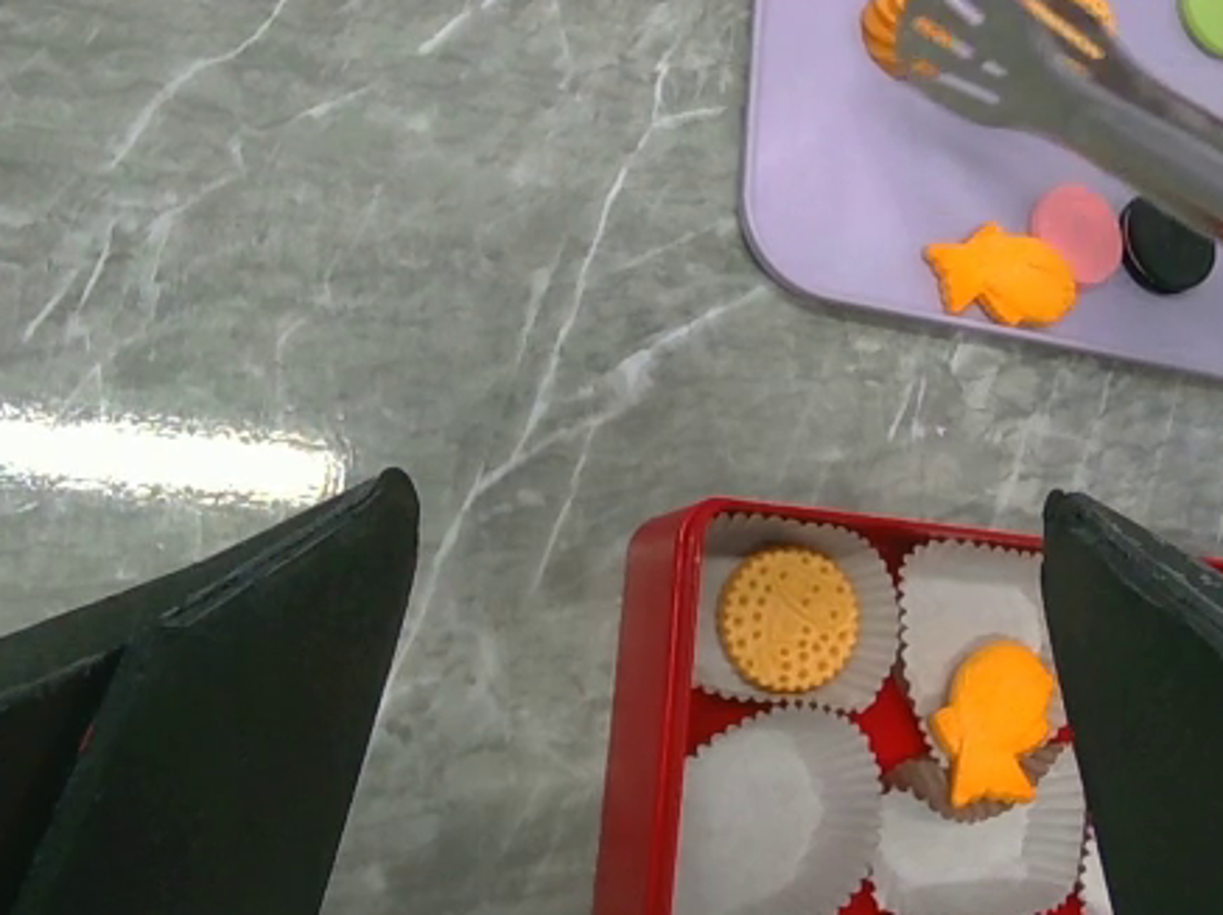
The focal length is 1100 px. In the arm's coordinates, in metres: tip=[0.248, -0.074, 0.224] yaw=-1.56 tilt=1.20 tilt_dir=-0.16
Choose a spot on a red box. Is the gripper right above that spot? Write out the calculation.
Red box: pixel (664, 720)
Going straight down, the gripper lands at: (468, 609)
Offset right in the image ≈ 0.047 m
Offset up in the image ≈ -0.032 m
Image right, in the arm's axes = (cos(yaw), sin(yaw)) = (cos(-1.56), sin(-1.56)) = (0.011, -1.000)
Image up, in the arm's axes = (-sin(yaw), cos(yaw)) = (1.000, 0.011)
Move = offset right × image right + offset up × image up = 0.047 × (0.011, -1.000) + (-0.032) × (1.000, 0.011) = (-0.031, -0.047) m
Goal = tip + move = (0.248, -0.074) + (-0.031, -0.047) = (0.217, -0.121) m
Distance to move = √((-0.031)² + (-0.047)²) = 0.056 m
Lined up (within 0.02 m)? 0.056 ≥ 0.02, so no
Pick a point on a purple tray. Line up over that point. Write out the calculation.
Purple tray: pixel (863, 174)
Going straight down, the gripper lands at: (468, 609)
Offset right in the image ≈ 0.134 m
Offset up in the image ≈ 0.172 m
Image right, in the arm's axes = (cos(yaw), sin(yaw)) = (cos(-1.56), sin(-1.56)) = (0.011, -1.000)
Image up, in the arm's axes = (-sin(yaw), cos(yaw)) = (1.000, 0.011)
Move = offset right × image right + offset up × image up = 0.134 × (0.011, -1.000) + 0.172 × (1.000, 0.011) = (0.173, -0.132) m
Goal = tip + move = (0.248, -0.074) + (0.173, -0.132) = (0.421, -0.206) m
Distance to move = √(0.173² + (-0.132)²) = 0.218 m
Lined up before the move (within 0.02 m)? 0.218 ≥ 0.02, so no
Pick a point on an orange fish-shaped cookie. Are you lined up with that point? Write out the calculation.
Orange fish-shaped cookie: pixel (1006, 272)
Going straight down, the gripper lands at: (468, 609)
Offset right in the image ≈ 0.188 m
Offset up in the image ≈ 0.134 m
Image right, in the arm's axes = (cos(yaw), sin(yaw)) = (cos(-1.56), sin(-1.56)) = (0.011, -1.000)
Image up, in the arm's axes = (-sin(yaw), cos(yaw)) = (1.000, 0.011)
Move = offset right × image right + offset up × image up = 0.188 × (0.011, -1.000) + 0.134 × (1.000, 0.011) = (0.136, -0.187) m
Goal = tip + move = (0.248, -0.074) + (0.136, -0.187) = (0.384, -0.261) m
Distance to move = √(0.136² + (-0.187)²) = 0.231 m
Lined up (within 0.02 m)? 0.231 ≥ 0.02, so no
